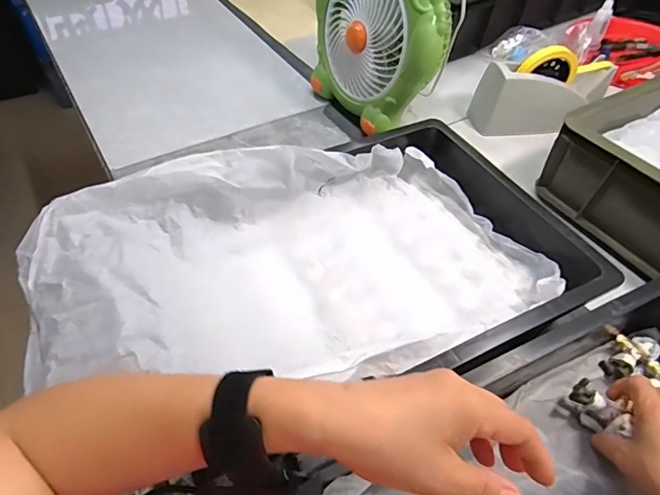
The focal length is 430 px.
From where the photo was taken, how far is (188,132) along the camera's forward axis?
0.666 m

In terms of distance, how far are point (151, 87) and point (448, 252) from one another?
21.08 inches

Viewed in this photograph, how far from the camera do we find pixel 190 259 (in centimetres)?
41.9

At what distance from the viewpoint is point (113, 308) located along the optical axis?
0.343 m

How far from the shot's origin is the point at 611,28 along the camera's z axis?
36.48 inches

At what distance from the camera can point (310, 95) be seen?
2.499 ft

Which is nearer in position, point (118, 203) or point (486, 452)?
point (486, 452)

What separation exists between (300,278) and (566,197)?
38.9 centimetres

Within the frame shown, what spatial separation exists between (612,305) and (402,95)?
1.212 ft

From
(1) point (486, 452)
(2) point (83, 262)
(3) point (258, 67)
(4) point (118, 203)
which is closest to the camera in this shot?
(1) point (486, 452)

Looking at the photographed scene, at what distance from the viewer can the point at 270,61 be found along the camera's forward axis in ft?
2.604

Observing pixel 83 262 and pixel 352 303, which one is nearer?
pixel 83 262

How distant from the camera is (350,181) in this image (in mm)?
557

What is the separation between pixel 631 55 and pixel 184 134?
33.10 inches

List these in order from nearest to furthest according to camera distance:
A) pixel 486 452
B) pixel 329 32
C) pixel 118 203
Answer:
pixel 486 452, pixel 118 203, pixel 329 32

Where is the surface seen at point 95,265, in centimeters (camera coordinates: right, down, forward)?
(-20.8, 1.6, 36.5)

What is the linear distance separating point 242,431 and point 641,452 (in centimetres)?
32.2

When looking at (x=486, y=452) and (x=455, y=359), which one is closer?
(x=486, y=452)

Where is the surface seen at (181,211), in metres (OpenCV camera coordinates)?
(-0.156, -0.037, 0.442)

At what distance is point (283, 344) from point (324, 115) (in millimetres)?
454

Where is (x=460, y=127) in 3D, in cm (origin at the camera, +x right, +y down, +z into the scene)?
(20.5, -19.0, 71.3)

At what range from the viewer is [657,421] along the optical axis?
1.154 feet

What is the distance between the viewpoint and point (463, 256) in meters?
0.515
